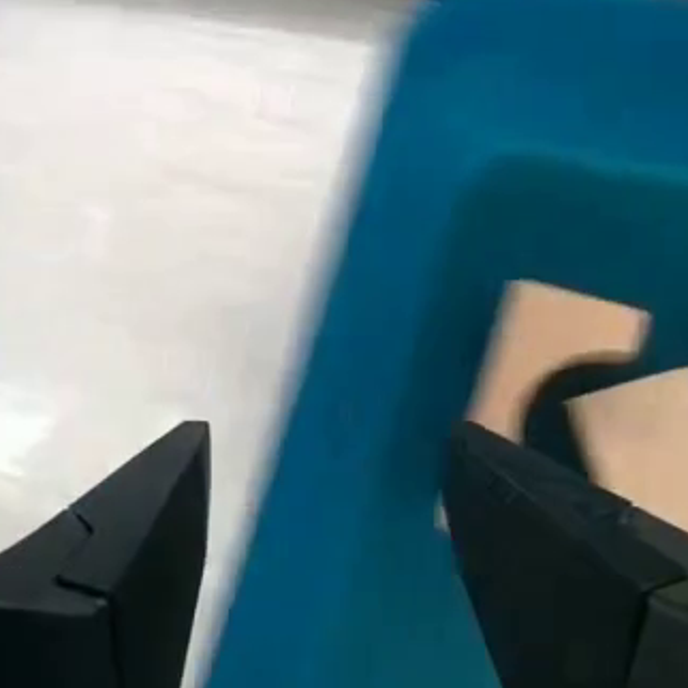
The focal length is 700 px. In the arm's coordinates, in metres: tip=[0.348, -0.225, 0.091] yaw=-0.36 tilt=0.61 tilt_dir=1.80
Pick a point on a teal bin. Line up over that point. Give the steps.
Teal bin: at (667, 150)
Spot straight below the gripper: (429, 446)
Error right in the picture ≈ 0.062 m
Error up in the picture ≈ 0.074 m
Picture right, in the arm's axes = (cos(yaw), sin(yaw)) = (cos(-0.36), sin(-0.36)) = (0.936, -0.352)
Picture up, in the arm's axes = (-sin(yaw), cos(yaw)) = (0.352, 0.936)
Move = error right · picture right + error up · picture up = 0.062 · (0.936, -0.352) + 0.074 · (0.352, 0.936) = (0.084, 0.047) m
New position = tip + move = (0.348, -0.225) + (0.084, 0.047) = (0.432, -0.178) m
Length of the move = √(0.084² + 0.047²) = 0.096 m
Already lined up (within 0.02 m)? 0.096 ≥ 0.02, so no
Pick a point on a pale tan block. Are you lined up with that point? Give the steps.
Pale tan block: at (648, 421)
Spot straight below the gripper: (429, 446)
Error right in the picture ≈ 0.052 m
Error up in the picture ≈ 0.006 m
Picture right, in the arm's axes = (cos(yaw), sin(yaw)) = (cos(-0.36), sin(-0.36)) = (0.936, -0.352)
Picture up, in the arm's axes = (-sin(yaw), cos(yaw)) = (0.352, 0.936)
Move = error right · picture right + error up · picture up = 0.052 · (0.936, -0.352) + 0.006 · (0.352, 0.936) = (0.051, -0.013) m
New position = tip + move = (0.348, -0.225) + (0.051, -0.013) = (0.399, -0.238) m
Length of the move = √(0.051² + (-0.013)²) = 0.053 m
Lined up (within 0.02 m)? 0.053 ≥ 0.02, so no
